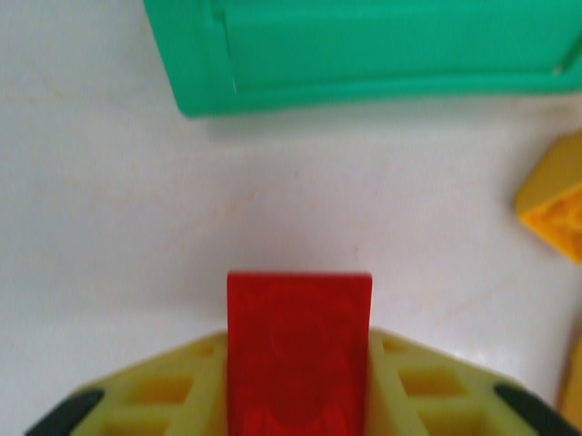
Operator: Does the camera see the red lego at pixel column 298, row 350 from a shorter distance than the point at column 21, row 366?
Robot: Yes.
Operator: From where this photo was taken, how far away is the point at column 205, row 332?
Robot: 12.9 centimetres.
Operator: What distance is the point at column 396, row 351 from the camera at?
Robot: 8.0 centimetres.
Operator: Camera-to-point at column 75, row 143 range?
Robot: 11.9 centimetres.
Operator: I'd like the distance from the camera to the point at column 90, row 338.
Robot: 12.5 centimetres.
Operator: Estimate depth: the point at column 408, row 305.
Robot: 13.5 centimetres.
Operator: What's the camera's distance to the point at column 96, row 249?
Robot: 12.3 centimetres.
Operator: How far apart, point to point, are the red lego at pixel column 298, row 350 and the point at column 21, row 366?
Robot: 10.9 centimetres.
